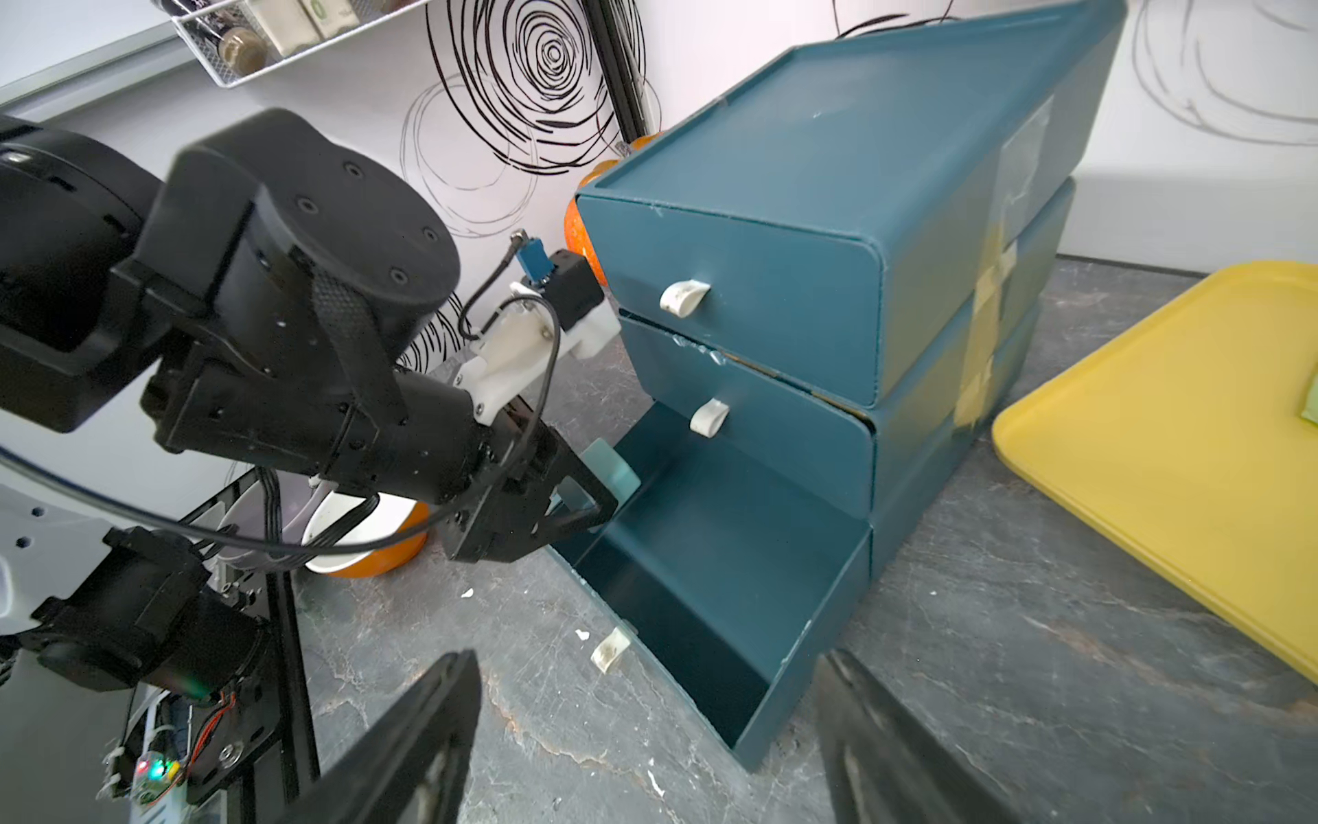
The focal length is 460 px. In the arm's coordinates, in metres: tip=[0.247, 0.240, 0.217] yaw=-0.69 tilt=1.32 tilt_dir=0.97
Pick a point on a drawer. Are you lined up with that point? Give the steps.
Drawer: pixel (812, 441)
Going straight down, the gripper lands: below the picture
Gap right in the picture ~ 0.057 m
Gap up in the picture ~ 0.123 m
Picture right, in the arm's axes = (cos(yaw), sin(yaw)) = (cos(-0.69), sin(-0.69)) = (0.771, -0.637)
Picture up, in the arm's axes = (-sin(yaw), cos(yaw)) = (0.637, 0.771)
Move = gap right * picture right + gap up * picture up = 0.057 * (0.771, -0.637) + 0.123 * (0.637, 0.771) = (0.122, 0.059) m
New position = tip + move = (0.247, 0.240) + (0.122, 0.059) = (0.369, 0.299) m
Length of the move = sqrt(0.122**2 + 0.059**2) = 0.136 m
Lined up (within 0.02 m)? 0.136 >= 0.02, so no
